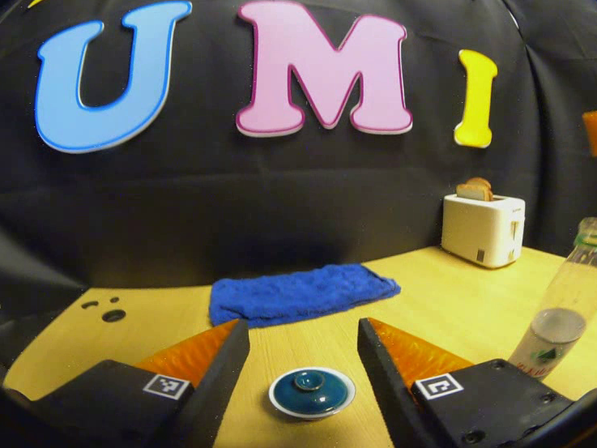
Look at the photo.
- sensor-to-point at x=126, y=326 distance: 35.3 centimeters
- sensor-to-point at x=412, y=187 distance: 51.4 centimeters
- sensor-to-point at x=199, y=75 distance: 32.1 centimeters
- sensor-to-point at x=480, y=143 distance: 49.2 centimeters
- sensor-to-point at x=131, y=34 distance: 24.3 centimeters
- sensor-to-point at x=247, y=282 distance: 49.1 centimeters
